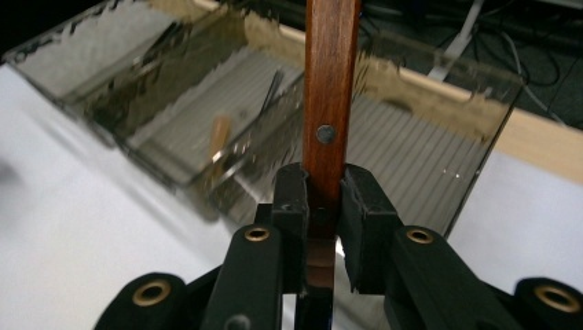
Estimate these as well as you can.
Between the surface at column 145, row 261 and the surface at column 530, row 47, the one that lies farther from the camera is the surface at column 530, row 47.
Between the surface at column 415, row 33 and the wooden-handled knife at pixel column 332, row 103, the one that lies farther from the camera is the surface at column 415, row 33.
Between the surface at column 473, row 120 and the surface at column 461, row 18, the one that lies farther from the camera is the surface at column 461, row 18.
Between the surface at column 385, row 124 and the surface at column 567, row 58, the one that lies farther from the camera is the surface at column 567, row 58.
